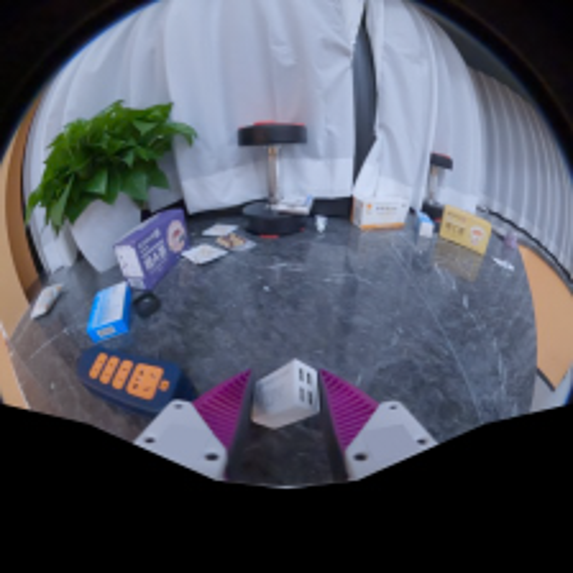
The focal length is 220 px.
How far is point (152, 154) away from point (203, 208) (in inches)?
9.63

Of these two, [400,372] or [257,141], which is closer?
[400,372]

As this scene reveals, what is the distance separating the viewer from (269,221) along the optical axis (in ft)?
1.622

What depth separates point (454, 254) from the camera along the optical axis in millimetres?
461

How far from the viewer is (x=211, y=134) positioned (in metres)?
0.444

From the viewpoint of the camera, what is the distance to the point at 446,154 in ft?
2.089

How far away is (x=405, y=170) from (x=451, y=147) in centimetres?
45.7

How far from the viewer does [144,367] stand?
0.183m

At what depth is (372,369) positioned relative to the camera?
223mm

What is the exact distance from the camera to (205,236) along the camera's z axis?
0.527 meters

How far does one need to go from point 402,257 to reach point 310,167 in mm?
332

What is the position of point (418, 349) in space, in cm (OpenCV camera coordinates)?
(16.6, 8.0, 23.9)

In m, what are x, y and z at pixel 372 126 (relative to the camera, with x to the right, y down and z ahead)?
(0.244, -0.454, 0.482)

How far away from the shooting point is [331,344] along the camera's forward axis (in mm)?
257

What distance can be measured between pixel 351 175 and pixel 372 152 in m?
0.103

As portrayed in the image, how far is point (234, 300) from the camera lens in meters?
0.328

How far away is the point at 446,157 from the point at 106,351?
3.465 ft

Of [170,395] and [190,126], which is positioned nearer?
[170,395]

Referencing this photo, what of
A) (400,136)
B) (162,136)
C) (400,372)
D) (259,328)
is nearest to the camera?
(400,372)

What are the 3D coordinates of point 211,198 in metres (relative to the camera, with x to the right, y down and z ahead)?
(-0.211, -0.243, 0.565)

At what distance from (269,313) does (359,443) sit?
0.791ft

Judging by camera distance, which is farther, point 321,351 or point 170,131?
point 170,131

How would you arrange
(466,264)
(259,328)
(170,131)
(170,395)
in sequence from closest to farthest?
(170,395)
(259,328)
(170,131)
(466,264)
